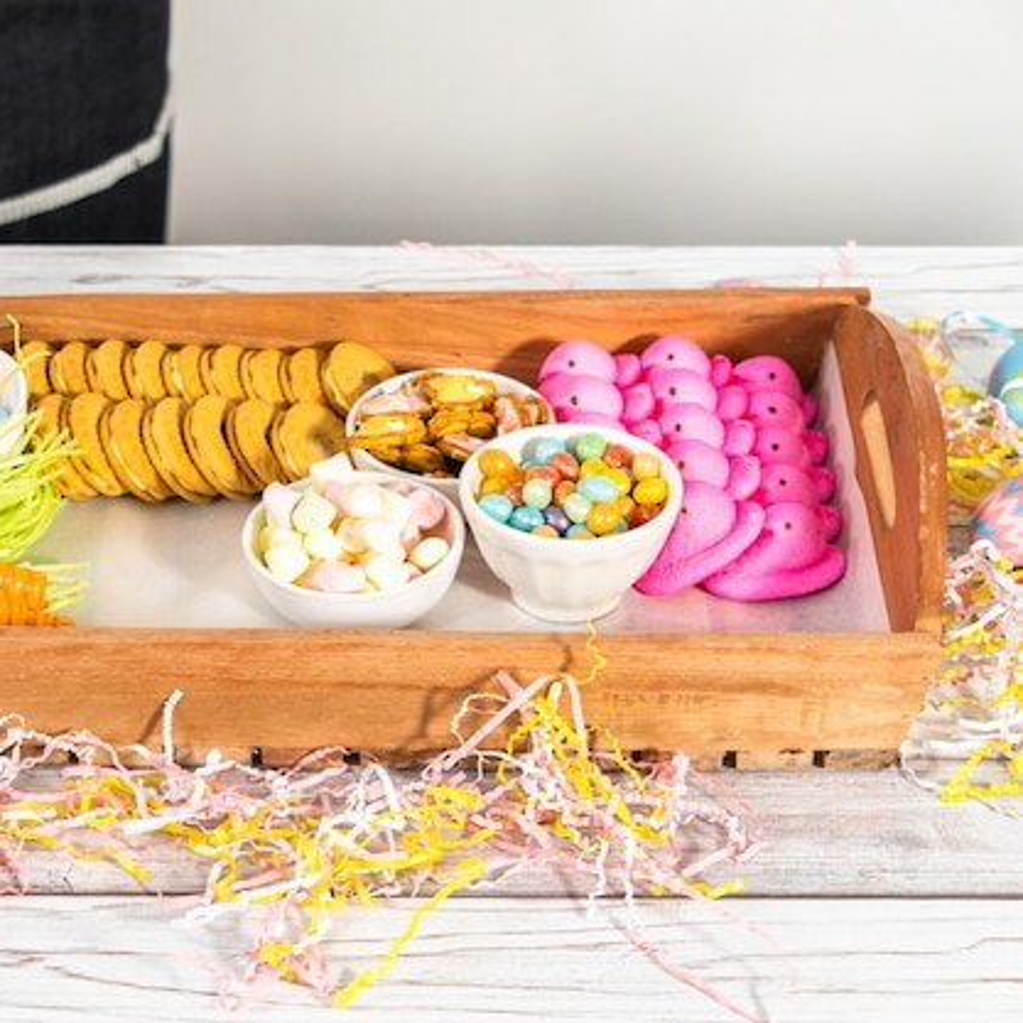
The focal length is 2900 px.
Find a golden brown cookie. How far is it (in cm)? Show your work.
Position in the image: (91, 442)
Edges: (82, 393), (106, 496)
Span in pixels = sqrt((106 - 82)^2 + (496 - 393)^2) = 106 px
Real span: about 4.8 cm
Distance = focal length * real span / span in pixels = 2900 * 4.8 / 106 = 131.3 cm
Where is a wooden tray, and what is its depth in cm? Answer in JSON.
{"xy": [325, 663], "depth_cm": 116.2}
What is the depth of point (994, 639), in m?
1.237
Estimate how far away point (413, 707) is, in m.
1.175
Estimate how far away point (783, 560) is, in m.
1.253
